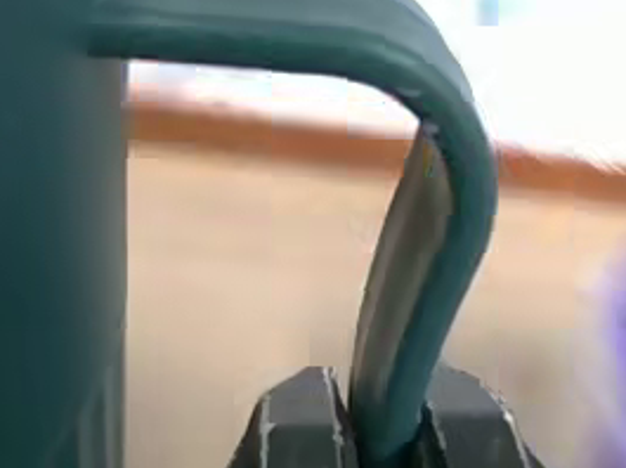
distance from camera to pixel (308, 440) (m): 0.07
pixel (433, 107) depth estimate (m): 0.07
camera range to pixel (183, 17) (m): 0.06
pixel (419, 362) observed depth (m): 0.07
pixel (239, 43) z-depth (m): 0.06
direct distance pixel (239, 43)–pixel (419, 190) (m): 0.02
